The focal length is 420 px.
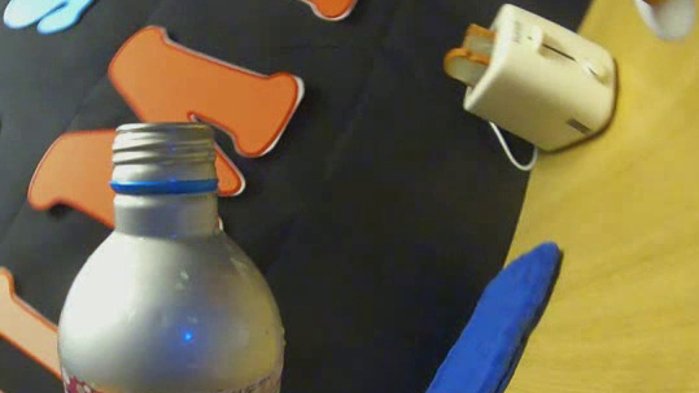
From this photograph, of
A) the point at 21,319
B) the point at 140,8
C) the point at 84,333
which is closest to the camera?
the point at 84,333

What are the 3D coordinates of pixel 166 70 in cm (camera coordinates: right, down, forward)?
(-24.0, -20.9, 52.4)

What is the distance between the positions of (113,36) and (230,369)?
66.8cm

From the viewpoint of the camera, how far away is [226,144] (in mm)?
503

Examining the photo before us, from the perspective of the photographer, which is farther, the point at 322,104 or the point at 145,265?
the point at 322,104

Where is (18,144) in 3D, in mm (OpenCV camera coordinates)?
(-472, -105, 465)

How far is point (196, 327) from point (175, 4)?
2.209ft

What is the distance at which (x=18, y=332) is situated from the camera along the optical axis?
0.37 meters

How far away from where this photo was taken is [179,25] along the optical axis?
565 mm

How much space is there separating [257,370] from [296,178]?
438 millimetres

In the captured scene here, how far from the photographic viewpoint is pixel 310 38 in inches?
22.80

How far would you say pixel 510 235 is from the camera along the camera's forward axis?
1.851ft

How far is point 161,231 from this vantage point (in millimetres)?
83

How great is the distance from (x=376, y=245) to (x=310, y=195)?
10.8 cm

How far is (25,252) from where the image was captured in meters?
0.42

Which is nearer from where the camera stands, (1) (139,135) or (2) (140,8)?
(1) (139,135)

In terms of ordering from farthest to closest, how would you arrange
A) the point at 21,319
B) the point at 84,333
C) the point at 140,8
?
the point at 140,8
the point at 21,319
the point at 84,333

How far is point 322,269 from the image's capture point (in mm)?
490

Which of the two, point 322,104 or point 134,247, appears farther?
point 322,104

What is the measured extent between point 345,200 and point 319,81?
0.19 meters

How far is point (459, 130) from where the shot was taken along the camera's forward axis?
596mm

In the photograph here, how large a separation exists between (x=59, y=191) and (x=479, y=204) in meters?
0.58

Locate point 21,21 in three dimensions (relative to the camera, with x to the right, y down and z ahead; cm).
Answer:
(-55.6, -41.2, 53.9)
